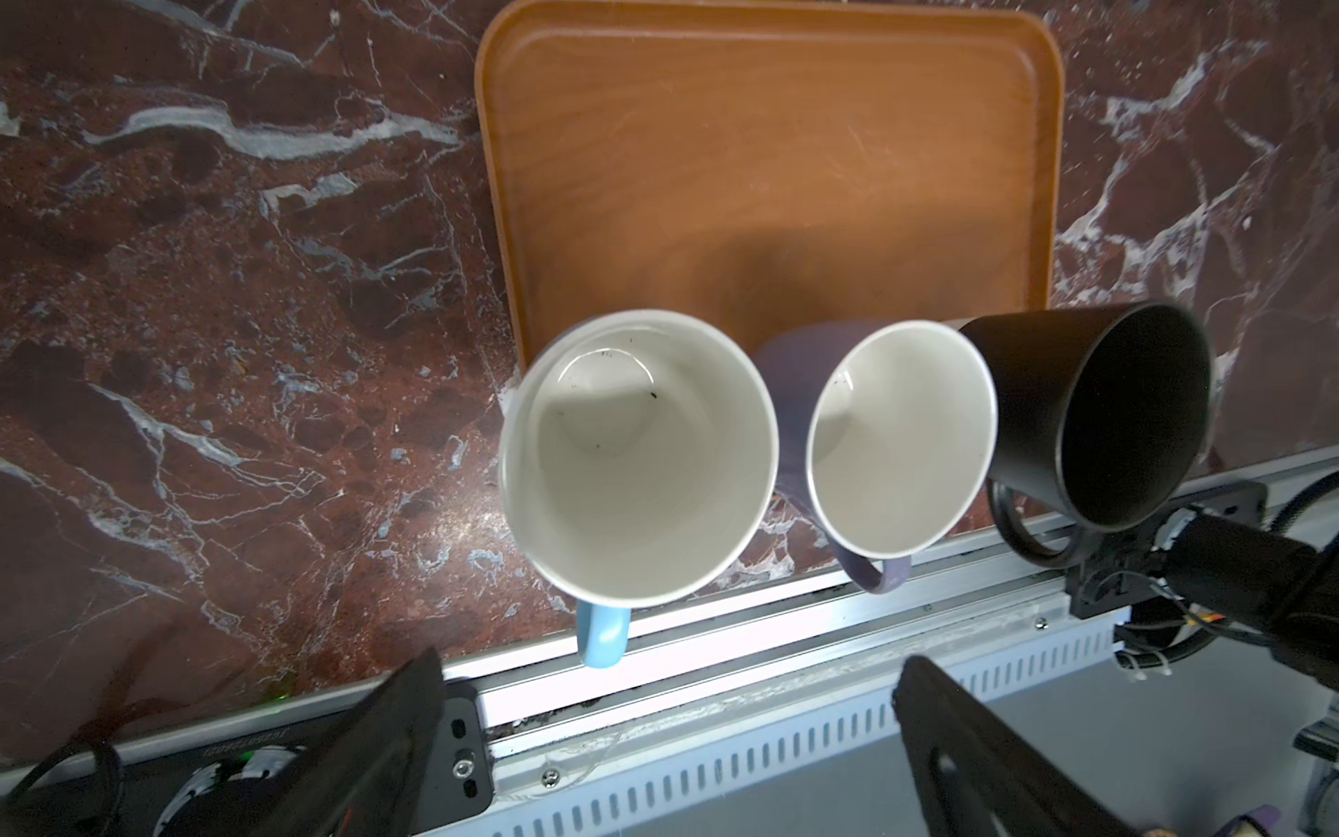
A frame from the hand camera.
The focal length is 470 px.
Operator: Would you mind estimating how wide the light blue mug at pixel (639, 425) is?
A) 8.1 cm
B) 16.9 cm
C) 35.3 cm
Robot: A
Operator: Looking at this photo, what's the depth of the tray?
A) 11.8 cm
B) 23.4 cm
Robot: B
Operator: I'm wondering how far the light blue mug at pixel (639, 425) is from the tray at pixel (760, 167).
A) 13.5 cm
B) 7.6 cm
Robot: A
